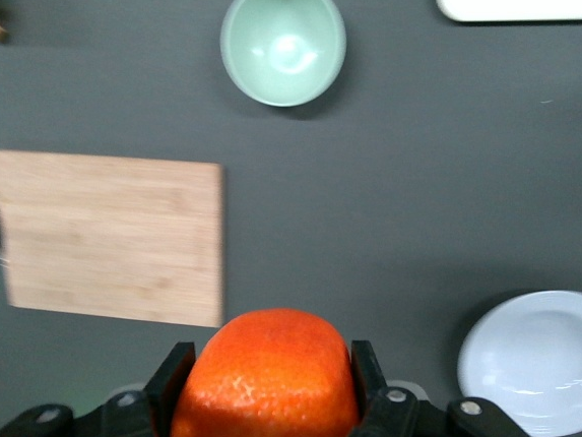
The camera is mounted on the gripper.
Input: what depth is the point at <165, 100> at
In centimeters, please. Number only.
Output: 53.0
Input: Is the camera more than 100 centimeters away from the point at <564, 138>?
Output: No.
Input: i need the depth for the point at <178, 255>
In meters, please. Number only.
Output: 0.561
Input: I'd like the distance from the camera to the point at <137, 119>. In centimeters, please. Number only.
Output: 54.0
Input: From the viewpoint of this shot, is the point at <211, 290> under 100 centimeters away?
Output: Yes.
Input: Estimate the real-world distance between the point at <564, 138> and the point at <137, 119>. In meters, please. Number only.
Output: 0.553
